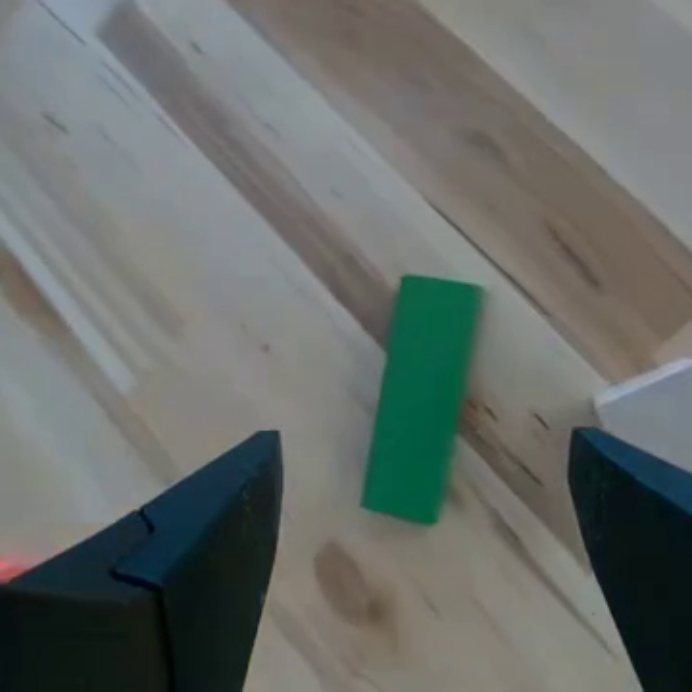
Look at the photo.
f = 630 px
### If a left-to-right scan line sweeps across the photo, does it pass the gripper after or before the pale block @ x=677, y=418?
before

### If a scanner swept across the photo starting from its right edge, which would it reach first, the green bar @ x=423, y=400 or the pale block @ x=677, y=418?
the pale block

